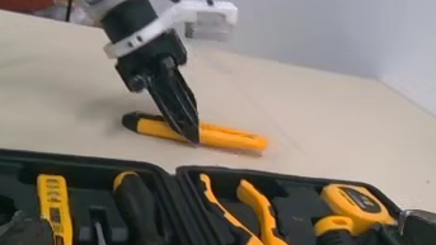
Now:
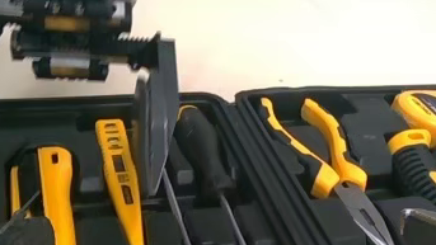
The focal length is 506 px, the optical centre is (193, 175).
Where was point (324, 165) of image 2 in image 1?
[254, 238]
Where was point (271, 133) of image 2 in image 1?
[206, 205]
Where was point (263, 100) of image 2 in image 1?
[202, 176]
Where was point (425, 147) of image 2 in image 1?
[347, 233]
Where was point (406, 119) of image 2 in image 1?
[332, 207]
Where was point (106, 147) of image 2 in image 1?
[44, 200]
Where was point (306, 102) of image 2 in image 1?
[242, 182]
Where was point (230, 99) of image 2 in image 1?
[171, 171]
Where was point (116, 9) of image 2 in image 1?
moved
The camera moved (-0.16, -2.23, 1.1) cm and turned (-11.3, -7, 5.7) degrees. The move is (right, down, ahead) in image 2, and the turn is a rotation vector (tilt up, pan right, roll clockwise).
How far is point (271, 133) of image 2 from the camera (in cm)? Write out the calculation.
Same point in image 1: (206, 205)
Lens distortion: small
Corrected for the turn = (206, 205) rotated by (11.3, 7, -5.7) degrees = (267, 100)
Disparity in y = 100 - 133 = -33 px
Pixels from centre = 100 - 175 = -75 px
Depth = (focal length * move down - pixels from centre * move ahead) / disparity = (506 * (-2.23) - (-75) * 1.1) / (-33) = (-1128.38 - (-82.5)) / (-33) = -1045.88 / (-33) = 31.7 cm
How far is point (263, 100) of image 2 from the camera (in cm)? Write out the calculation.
Same point in image 1: (202, 176)
Lens distortion: small
Corrected for the turn = (202, 176) rotated by (11.3, 7, -5.7) degrees = (260, 70)
Disparity in y = 70 - 100 = -30 px
Pixels from centre = 70 - 175 = -105 px
Depth = (focal length * move down - pixels from centre * move ahead) / disparity = (506 * (-2.23) - (-105) * 1.1) / (-30) = (-1128.38 - (-115.5)) / (-30) = -1012.88 / (-30) = 33.8 cm
